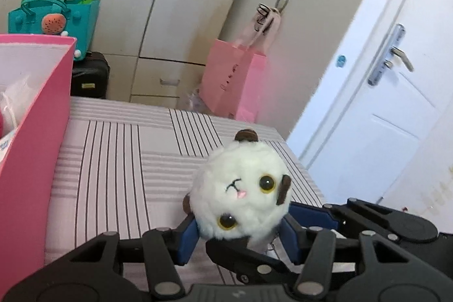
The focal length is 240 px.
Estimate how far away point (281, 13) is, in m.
0.72
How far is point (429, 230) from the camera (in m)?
0.13
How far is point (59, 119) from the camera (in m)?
0.21
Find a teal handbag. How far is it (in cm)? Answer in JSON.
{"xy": [74, 9], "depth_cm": 51.7}
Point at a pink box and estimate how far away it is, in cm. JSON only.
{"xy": [28, 184], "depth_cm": 11.2}
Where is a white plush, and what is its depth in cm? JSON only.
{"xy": [226, 187], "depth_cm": 13.9}
